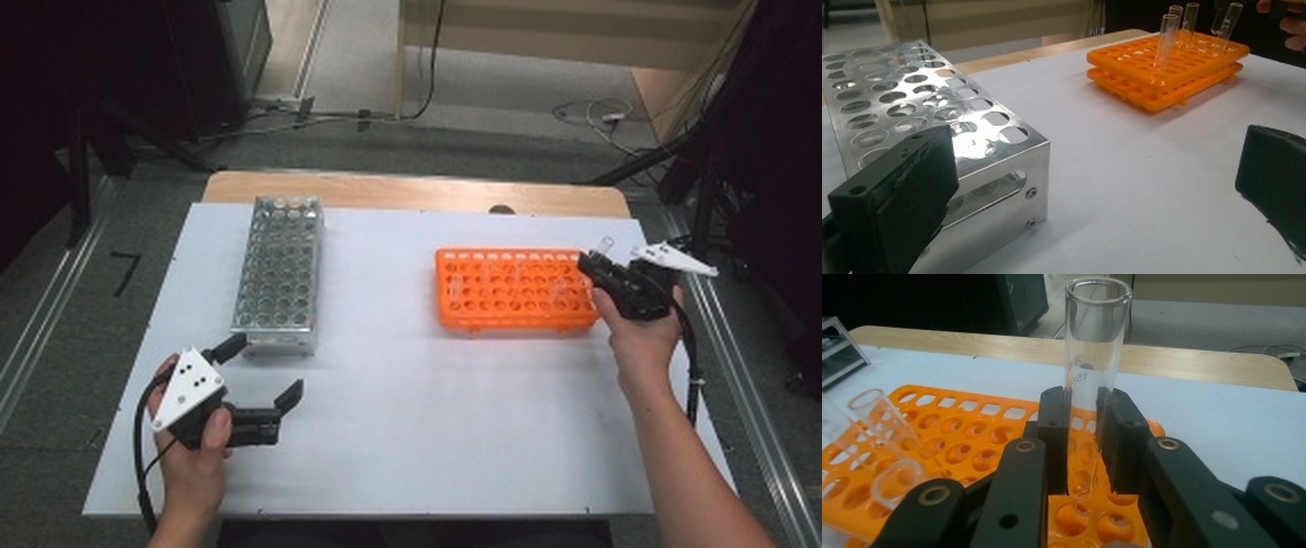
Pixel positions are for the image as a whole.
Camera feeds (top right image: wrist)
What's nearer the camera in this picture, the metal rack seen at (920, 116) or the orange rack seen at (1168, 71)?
The metal rack.
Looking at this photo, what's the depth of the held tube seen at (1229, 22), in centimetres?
37.1 cm.
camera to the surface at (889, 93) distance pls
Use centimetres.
21.6 cm.
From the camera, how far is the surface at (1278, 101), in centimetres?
39.3 cm.
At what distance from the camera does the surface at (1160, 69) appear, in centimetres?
32.5 cm.
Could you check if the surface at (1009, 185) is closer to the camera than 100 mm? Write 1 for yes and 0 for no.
0
